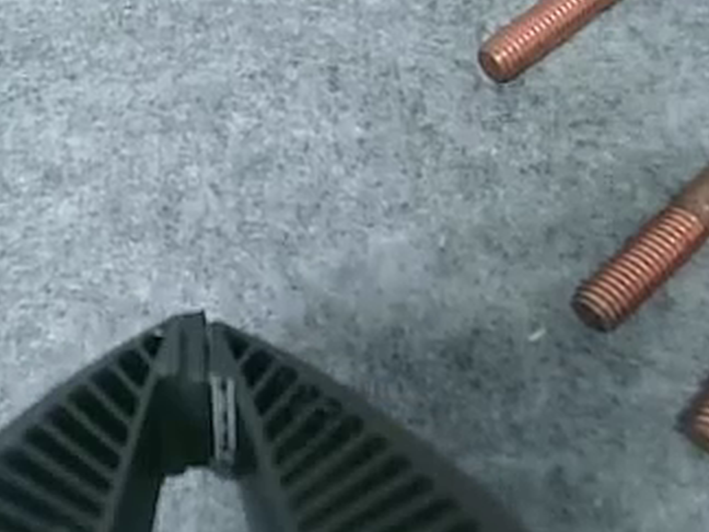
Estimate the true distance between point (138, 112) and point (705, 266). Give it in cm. 11.7
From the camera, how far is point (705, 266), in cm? 19.5
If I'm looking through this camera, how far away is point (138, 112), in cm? 20.5
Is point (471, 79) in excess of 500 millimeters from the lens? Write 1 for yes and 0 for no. 0
